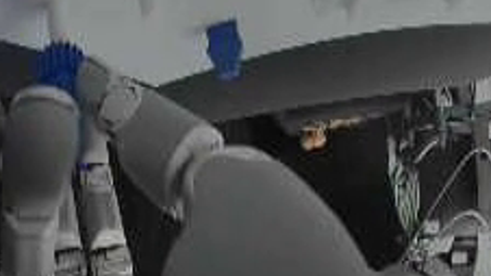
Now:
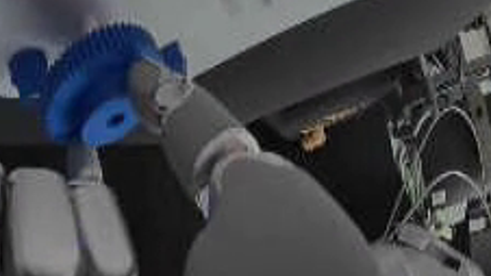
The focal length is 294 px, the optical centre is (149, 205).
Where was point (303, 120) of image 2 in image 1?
[307, 120]
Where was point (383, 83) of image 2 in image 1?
[395, 103]
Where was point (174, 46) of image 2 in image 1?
[231, 25]
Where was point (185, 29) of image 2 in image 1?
[249, 10]
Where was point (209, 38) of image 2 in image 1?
[272, 25]
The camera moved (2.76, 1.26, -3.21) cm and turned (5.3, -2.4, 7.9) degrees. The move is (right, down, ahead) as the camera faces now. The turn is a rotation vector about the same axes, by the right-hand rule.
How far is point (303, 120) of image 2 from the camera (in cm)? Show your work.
Match in image 1: (307, 120)
Lens distortion: too large to triangulate
Estimated depth ~ 132.0 cm
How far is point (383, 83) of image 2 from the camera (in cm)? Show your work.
Match in image 1: (395, 103)
Lens distortion: too large to triangulate
Estimated depth ~ 100.7 cm
